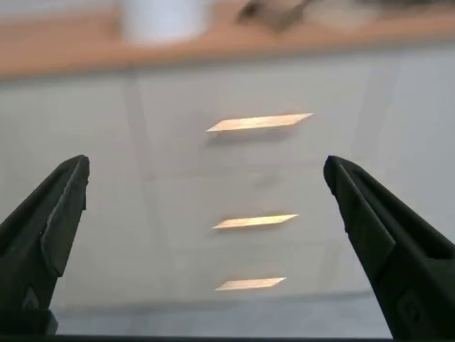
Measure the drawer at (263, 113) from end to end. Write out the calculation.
True size ≈ 36.9 cm
Endpoints: (146, 122), (362, 106)
Apparent size = √((362 - 146)² + (122 - 106)²) = 217 px
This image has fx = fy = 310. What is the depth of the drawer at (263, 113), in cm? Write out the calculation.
Distance = focal length × true size / apparent size = 310 × 36.9 / 217 = 52.7 cm
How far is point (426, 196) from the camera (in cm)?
65.2
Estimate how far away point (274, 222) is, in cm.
65.7
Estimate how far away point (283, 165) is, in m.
0.588
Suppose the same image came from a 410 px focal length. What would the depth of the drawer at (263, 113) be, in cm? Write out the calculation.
Distance = focal length × true size / apparent size = 410 × 36.9 / 217 = 69.7 cm
